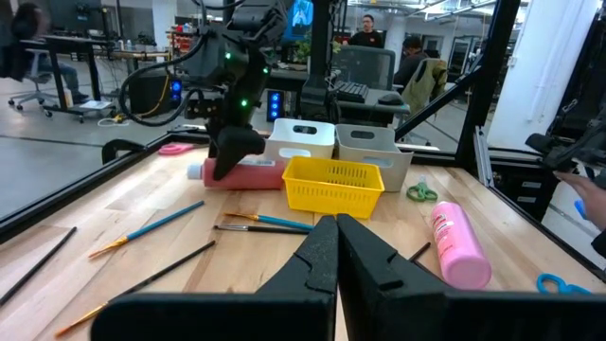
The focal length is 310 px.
In tool terms, how much left/right and up/down until the tool tip points at the pink paint bottle at pixel (x=464, y=261)? Give it in meters.
0.157 metres to the right / 0.143 metres down
Along the approach vector, what's the offset from the TCP to the pink paint bottle at pixel (x=464, y=261)? Give it in meters.
0.176 metres
